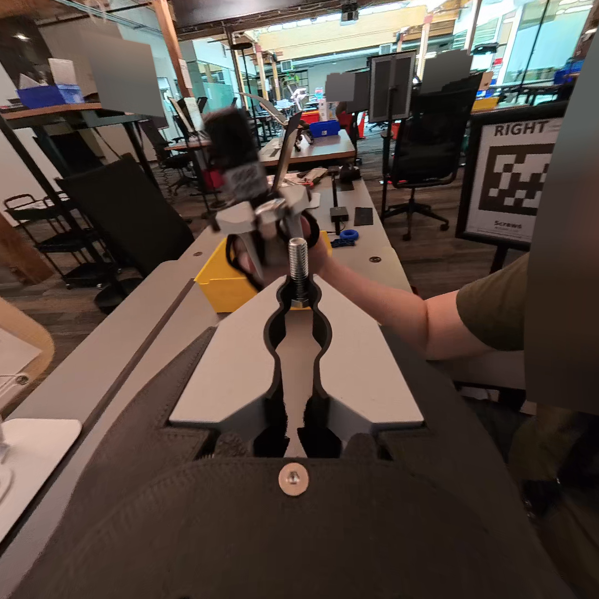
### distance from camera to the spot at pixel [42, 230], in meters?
Approx. 3.616 meters

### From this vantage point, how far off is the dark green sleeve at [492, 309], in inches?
Approx. 13.5 inches

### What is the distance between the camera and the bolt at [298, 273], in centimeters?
Approx. 13.3 centimeters

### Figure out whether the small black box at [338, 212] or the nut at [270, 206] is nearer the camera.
The nut

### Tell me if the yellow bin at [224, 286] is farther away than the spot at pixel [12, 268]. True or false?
False

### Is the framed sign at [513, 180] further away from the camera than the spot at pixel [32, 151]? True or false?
False

